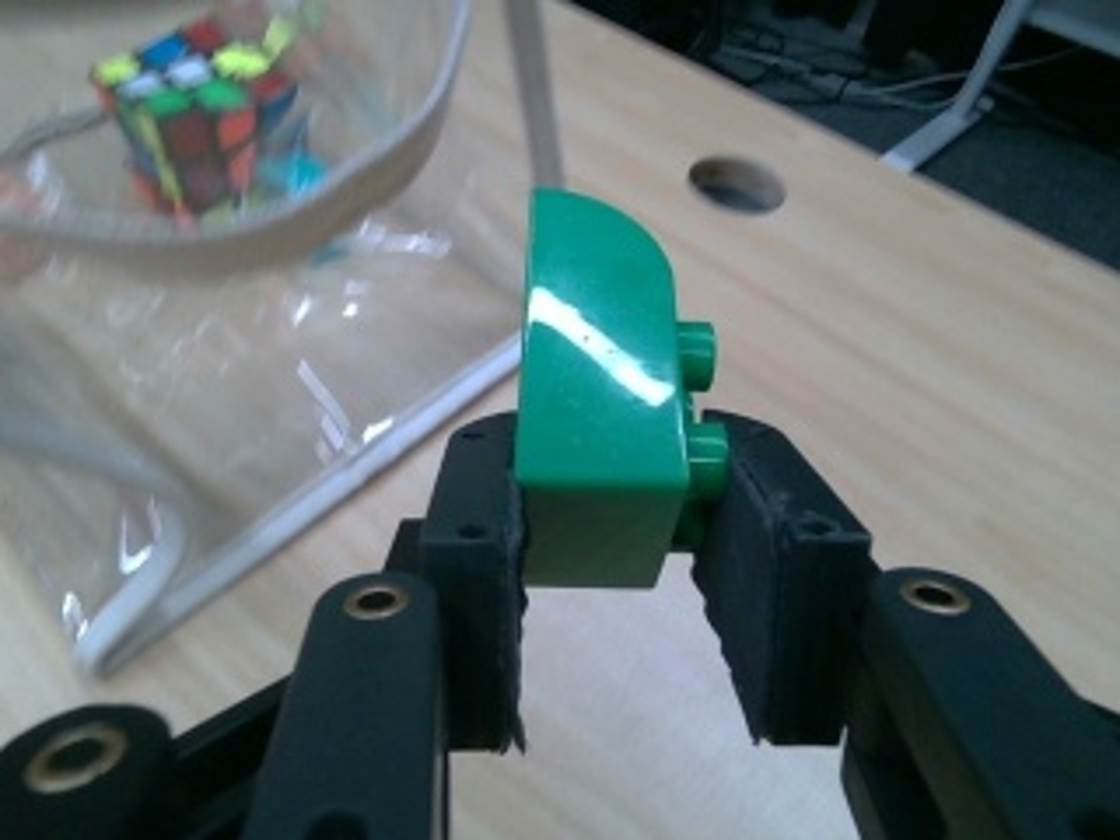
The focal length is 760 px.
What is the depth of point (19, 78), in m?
0.378
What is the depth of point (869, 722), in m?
0.070
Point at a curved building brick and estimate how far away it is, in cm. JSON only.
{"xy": [603, 411], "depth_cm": 8.9}
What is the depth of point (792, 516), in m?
0.075
